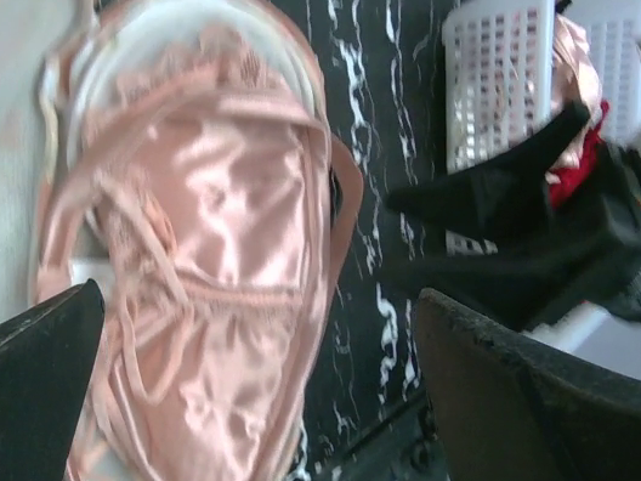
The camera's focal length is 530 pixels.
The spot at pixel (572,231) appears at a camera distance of 24 centimetres.
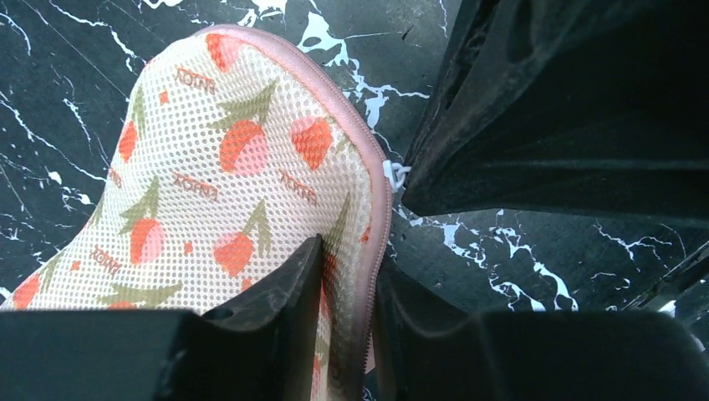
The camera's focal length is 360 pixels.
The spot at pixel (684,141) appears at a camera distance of 6 centimetres.
